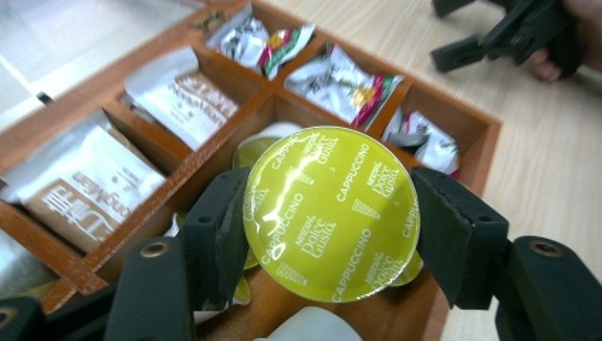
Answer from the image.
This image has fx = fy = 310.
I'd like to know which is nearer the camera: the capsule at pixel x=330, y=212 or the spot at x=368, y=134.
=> the capsule at pixel x=330, y=212
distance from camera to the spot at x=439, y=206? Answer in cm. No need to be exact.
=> 8cm
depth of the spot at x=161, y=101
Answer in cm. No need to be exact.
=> 17cm
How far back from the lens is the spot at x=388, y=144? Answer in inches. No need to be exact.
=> 7in
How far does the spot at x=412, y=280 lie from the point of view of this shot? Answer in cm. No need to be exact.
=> 16cm
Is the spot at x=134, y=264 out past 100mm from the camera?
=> no
